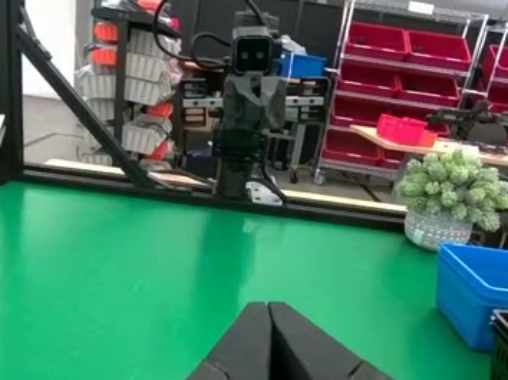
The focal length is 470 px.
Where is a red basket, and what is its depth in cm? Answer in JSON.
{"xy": [376, 42], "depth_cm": 393.6}
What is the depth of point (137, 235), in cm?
59.5
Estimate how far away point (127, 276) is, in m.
0.49
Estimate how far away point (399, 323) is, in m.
0.47
